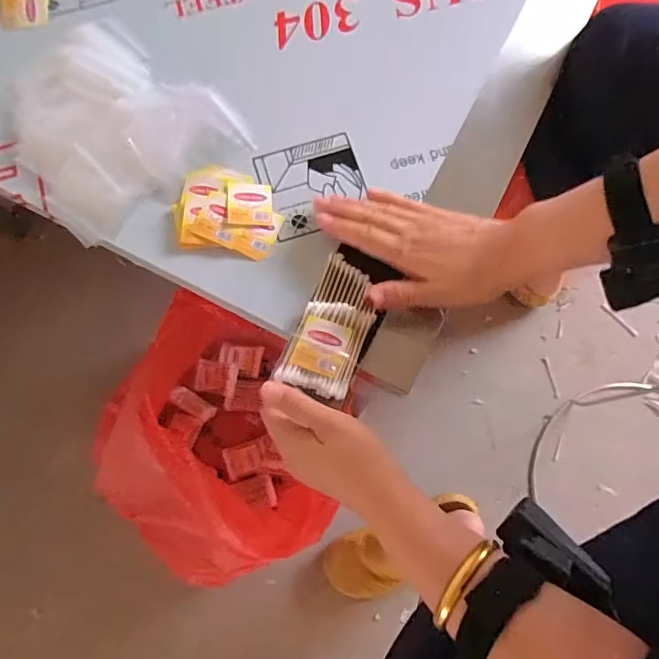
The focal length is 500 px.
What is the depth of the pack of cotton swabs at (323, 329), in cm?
41.7
